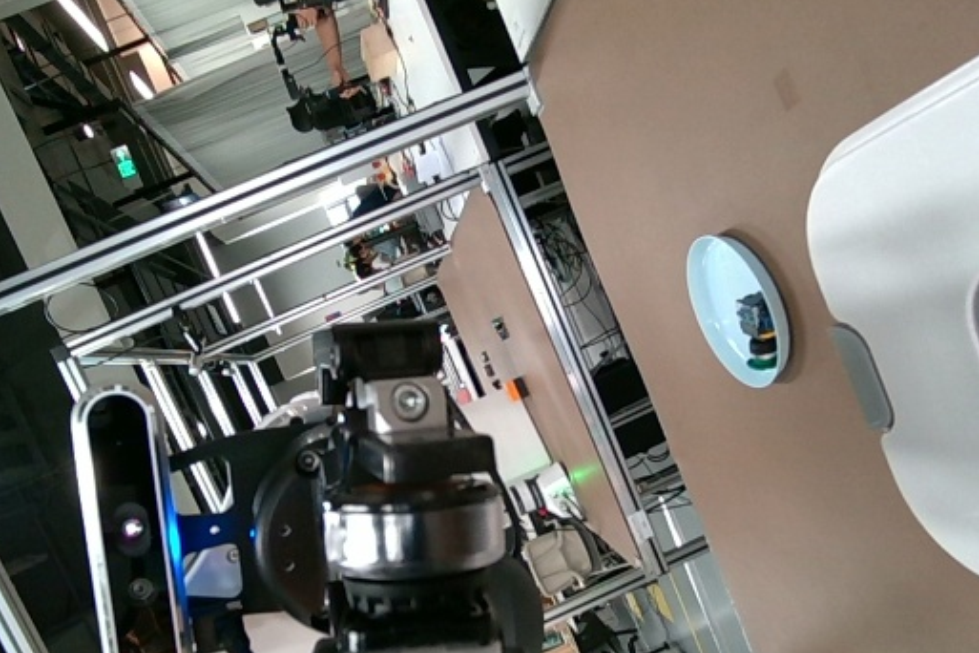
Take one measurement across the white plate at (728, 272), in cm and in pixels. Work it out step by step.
Real size ≈ 17.6 cm
Edges: (708, 236), (771, 383)
Size in the image = √((771 - 708)² + (383 - 236)²) = 160 px
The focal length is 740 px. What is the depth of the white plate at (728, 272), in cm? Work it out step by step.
Depth = focal length · real size / size in the image = 740 · 17.6 / 160 = 81.4 cm
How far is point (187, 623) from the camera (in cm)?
26.6
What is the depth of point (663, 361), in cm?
117.3
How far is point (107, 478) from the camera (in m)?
0.26
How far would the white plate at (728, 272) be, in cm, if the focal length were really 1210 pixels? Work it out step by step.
Depth = focal length · real size / size in the image = 1210 · 17.6 / 160 = 133.1 cm
